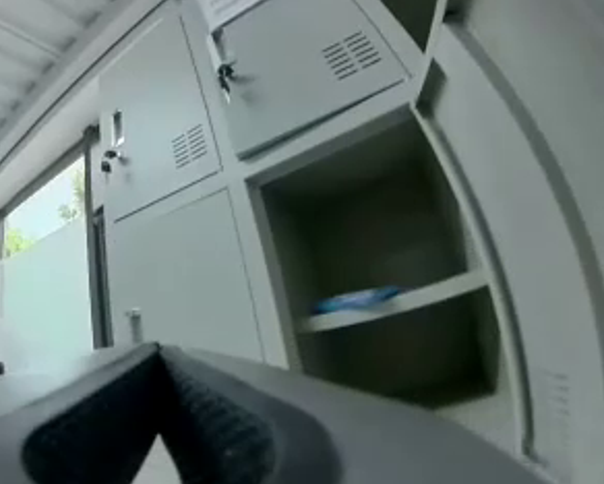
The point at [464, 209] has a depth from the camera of 38.0 cm.
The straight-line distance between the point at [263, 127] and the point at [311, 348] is 34.6 cm.
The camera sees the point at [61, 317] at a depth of 165.2 cm.
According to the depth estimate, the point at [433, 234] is 70.8 cm from the camera.
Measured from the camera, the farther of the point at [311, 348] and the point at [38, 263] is the point at [38, 263].
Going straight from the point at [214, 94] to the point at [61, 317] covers 198.4 cm.
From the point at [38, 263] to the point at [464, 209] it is 258.6 cm.
